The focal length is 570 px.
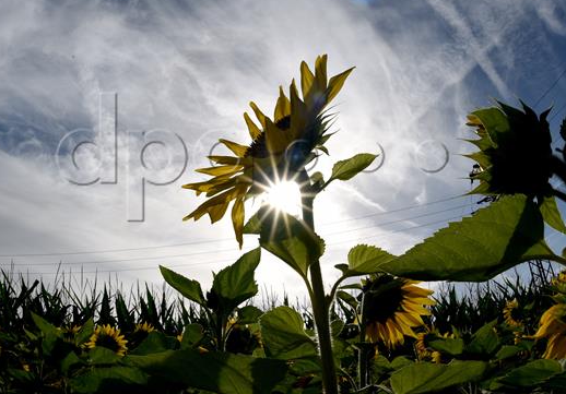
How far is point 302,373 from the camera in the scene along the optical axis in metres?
1.39

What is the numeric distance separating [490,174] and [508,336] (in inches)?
66.9

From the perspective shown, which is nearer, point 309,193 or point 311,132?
point 309,193

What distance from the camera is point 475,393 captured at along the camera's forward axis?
1.49 meters

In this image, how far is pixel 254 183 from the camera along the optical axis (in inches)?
41.4

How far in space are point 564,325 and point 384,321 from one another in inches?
35.3

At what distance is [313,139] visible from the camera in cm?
109

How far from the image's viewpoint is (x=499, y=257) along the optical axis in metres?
0.75

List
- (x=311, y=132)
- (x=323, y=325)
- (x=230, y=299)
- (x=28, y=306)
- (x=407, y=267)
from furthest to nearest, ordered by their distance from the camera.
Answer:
(x=28, y=306), (x=230, y=299), (x=311, y=132), (x=323, y=325), (x=407, y=267)

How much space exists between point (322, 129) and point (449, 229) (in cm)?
43

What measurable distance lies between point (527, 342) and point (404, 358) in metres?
0.50

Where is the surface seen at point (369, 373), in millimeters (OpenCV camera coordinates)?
(364, 744, 2500)

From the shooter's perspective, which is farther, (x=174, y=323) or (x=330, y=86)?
(x=174, y=323)

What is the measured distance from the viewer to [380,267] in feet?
2.57

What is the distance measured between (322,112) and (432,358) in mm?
2135

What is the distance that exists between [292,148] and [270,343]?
341 millimetres

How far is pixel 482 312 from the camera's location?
21.9 feet

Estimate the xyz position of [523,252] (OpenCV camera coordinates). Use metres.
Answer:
(0.31, 0.07, 0.75)

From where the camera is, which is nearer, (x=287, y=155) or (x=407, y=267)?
(x=407, y=267)

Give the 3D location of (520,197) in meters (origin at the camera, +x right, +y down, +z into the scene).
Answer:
(0.31, 0.00, 0.76)

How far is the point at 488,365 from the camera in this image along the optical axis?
0.86 metres

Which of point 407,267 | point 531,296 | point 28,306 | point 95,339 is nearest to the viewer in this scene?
point 407,267

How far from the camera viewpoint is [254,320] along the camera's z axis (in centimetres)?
170
